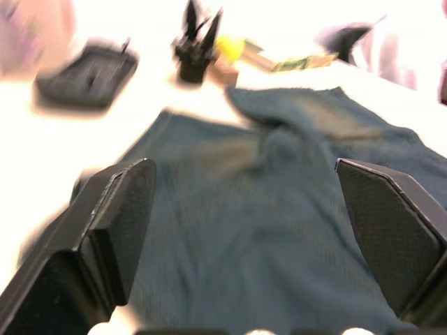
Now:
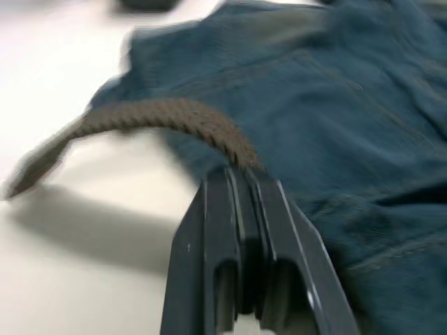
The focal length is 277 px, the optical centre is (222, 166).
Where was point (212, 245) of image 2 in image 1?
on the gripper
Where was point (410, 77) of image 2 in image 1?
[330, 209]
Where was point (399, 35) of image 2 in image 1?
[312, 165]
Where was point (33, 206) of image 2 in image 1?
out of view
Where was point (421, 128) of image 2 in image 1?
[352, 262]
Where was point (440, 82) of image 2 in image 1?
[351, 213]
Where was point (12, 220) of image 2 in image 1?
out of view
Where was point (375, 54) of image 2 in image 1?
[300, 184]
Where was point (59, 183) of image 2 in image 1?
out of view
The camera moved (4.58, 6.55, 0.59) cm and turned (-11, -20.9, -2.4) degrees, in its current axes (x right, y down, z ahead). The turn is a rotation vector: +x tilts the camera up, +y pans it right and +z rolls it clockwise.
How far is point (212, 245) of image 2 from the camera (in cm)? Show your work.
In image 1: it moves with the camera, so can't triangulate
Estimated depth ≈ 5.8 cm
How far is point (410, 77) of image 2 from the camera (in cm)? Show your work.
In image 1: (330, 209)
Lens distortion: small
With the camera's turn undone = (330, 209) rotated by (11, 20.9, 2.4) degrees = (469, 167)
Parallax in y = 167 − 77 = 90 px
Pixels from centre = 167 − 166 = 1 px
Depth = (focal length × move down − pixels from centre × move ahead) / parallax = (277 × 6.55 − 1 × 0.59) / 90 = (1814.35 − 0.59) / 90 = 1813.76 / 90 = 20.2 cm
